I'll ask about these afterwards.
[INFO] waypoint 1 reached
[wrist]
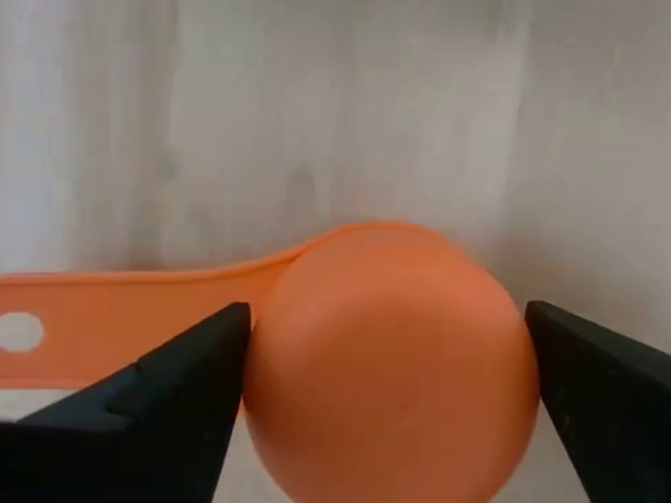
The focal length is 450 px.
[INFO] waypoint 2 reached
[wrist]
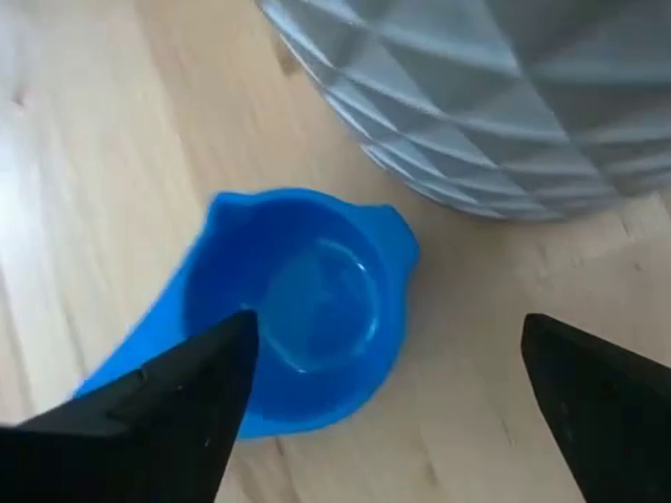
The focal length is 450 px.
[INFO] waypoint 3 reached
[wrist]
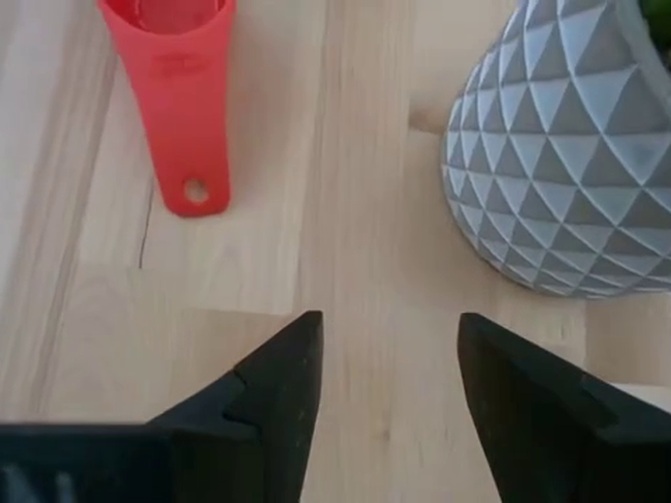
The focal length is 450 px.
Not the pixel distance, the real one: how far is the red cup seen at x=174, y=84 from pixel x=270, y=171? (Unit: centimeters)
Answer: 5.3 cm
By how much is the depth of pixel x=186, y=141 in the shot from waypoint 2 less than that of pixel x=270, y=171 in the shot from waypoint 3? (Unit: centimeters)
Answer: 3.6 cm
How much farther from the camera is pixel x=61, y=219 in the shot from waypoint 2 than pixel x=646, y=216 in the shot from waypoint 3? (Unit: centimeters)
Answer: 6.6 cm
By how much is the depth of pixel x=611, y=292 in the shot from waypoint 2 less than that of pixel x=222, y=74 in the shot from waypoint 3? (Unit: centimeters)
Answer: 5.6 cm
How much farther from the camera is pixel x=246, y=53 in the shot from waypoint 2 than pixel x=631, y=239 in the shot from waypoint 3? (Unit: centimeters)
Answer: 3.7 cm
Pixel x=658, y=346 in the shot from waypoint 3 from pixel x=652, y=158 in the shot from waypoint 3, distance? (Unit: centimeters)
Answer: 15.2 cm
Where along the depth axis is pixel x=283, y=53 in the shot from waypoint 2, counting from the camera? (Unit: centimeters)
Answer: 16.5 cm
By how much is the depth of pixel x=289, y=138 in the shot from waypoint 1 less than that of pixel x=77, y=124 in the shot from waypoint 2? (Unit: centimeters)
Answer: 6.5 cm
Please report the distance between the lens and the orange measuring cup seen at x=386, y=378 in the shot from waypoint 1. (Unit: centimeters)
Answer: 8.6 cm
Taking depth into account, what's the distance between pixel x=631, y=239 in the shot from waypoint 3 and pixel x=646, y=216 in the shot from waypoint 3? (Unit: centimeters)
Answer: 1.4 cm
